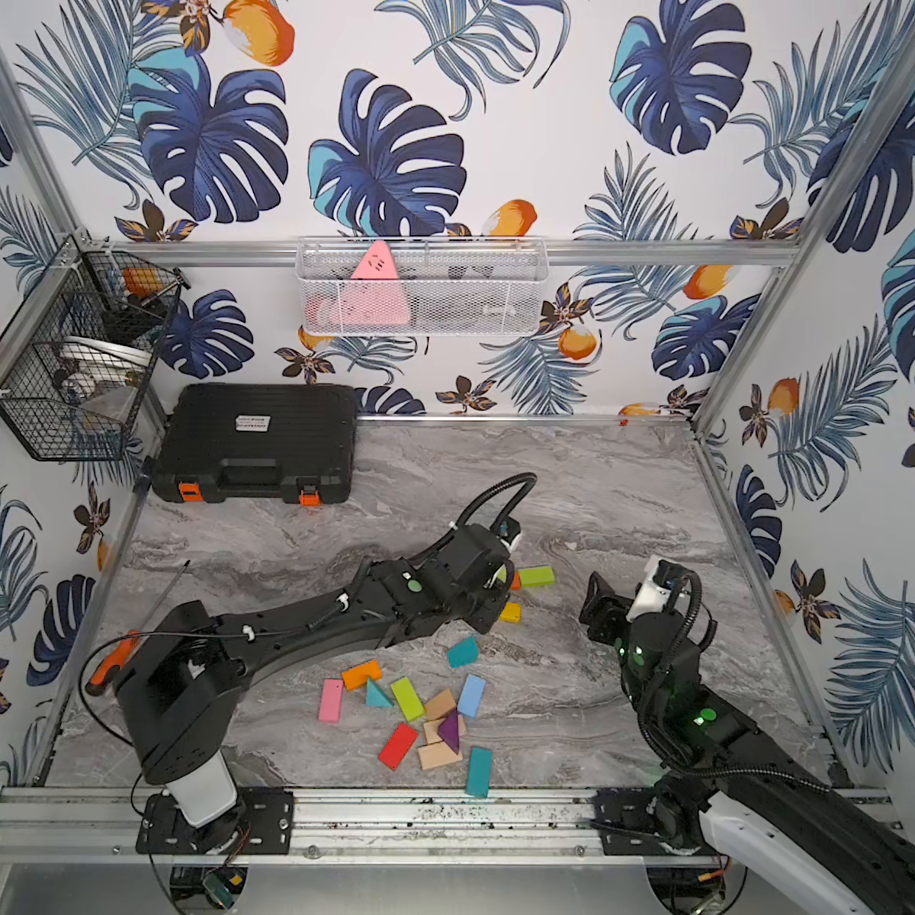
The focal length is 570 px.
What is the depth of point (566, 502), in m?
1.111
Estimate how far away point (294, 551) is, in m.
1.031
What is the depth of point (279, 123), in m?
0.810
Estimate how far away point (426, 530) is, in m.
1.062
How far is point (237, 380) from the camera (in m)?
1.205
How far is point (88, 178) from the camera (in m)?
0.870
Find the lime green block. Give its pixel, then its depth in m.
(412, 708), 0.849 m
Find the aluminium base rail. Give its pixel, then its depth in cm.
(551, 827), 77.3 cm
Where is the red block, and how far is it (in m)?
(393, 752), 0.822 m
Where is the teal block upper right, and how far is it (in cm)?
(466, 652), 91.7 cm
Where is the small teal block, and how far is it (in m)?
(376, 697), 0.845 m
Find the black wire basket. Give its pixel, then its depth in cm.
(69, 378), 84.8 cm
